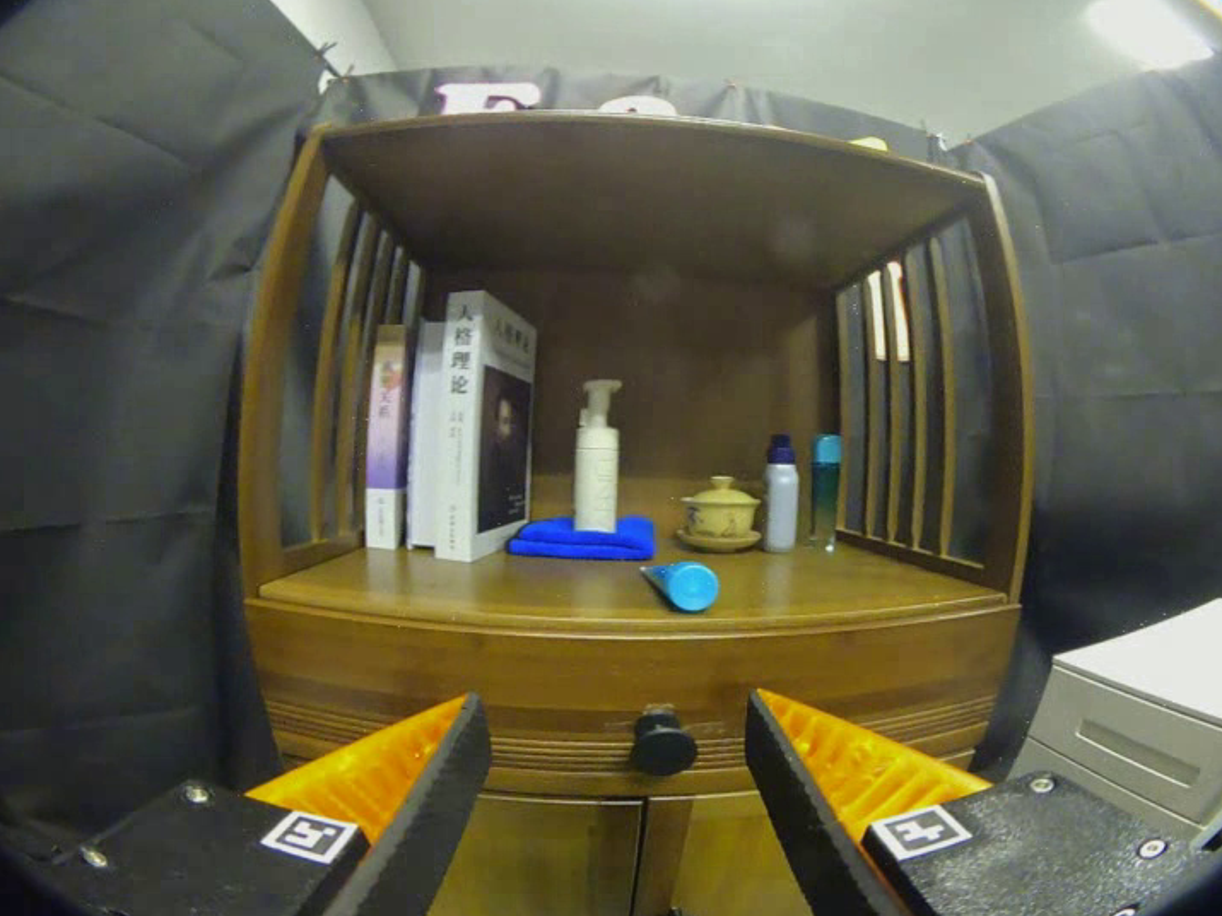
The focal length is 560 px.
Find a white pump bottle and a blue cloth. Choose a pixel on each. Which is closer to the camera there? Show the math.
White pump bottle: at (593, 436), depth ≈ 58.8 cm
Blue cloth: at (549, 539), depth ≈ 53.3 cm
Comparison: 53.3 < 58.8
Closer to the camera: blue cloth
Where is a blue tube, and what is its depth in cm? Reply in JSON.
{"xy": [686, 581], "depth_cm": 35.6}
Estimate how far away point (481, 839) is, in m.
0.32
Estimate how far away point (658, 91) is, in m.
1.07
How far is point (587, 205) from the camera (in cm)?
46.2
